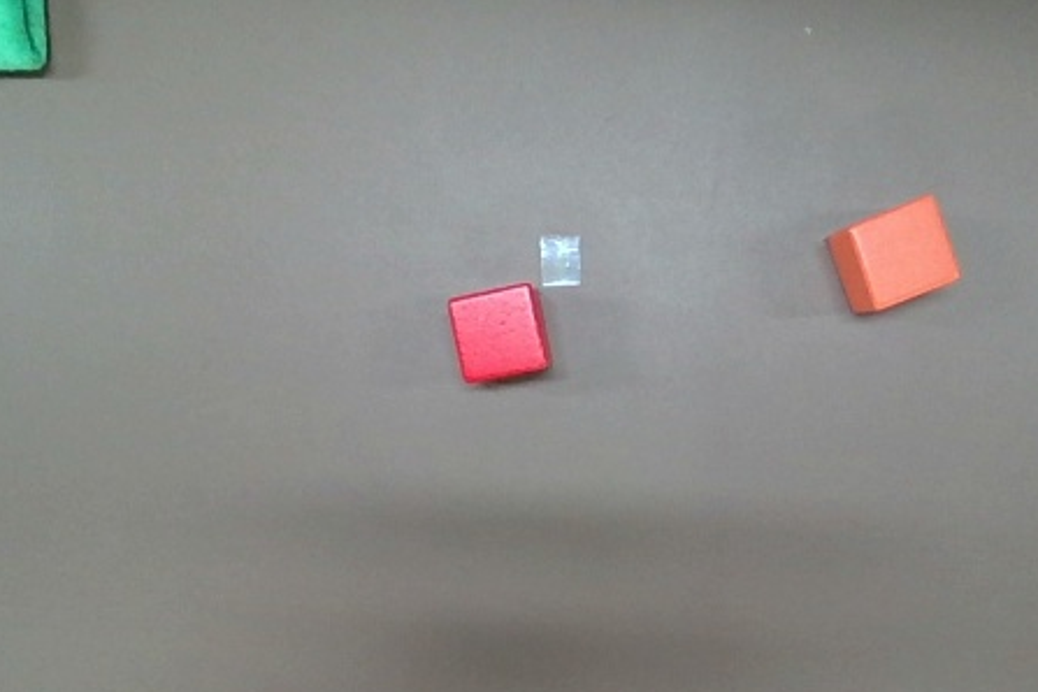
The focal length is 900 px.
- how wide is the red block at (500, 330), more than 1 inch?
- Yes.
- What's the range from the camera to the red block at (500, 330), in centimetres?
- 51.9 centimetres.
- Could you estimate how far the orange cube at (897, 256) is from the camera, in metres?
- 0.490 metres.
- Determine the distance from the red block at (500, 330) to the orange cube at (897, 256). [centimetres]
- 22.4 centimetres.
